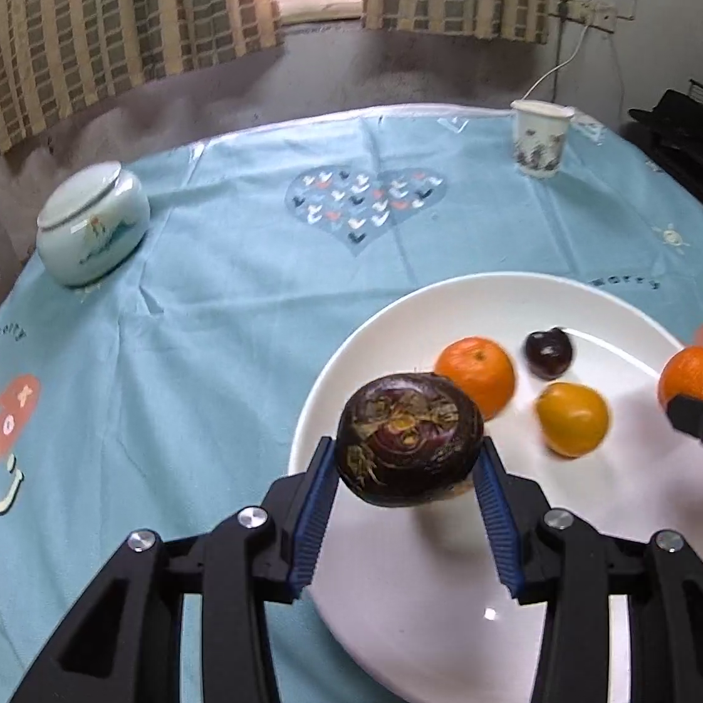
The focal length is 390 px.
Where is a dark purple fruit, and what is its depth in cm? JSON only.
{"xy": [409, 437], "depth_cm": 10.3}
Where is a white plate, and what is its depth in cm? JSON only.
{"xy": [405, 586], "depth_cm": 15.5}
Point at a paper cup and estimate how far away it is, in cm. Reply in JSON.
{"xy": [541, 123], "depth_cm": 34.9}
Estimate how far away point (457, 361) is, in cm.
19.4
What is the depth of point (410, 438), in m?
0.103
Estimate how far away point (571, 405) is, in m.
0.180
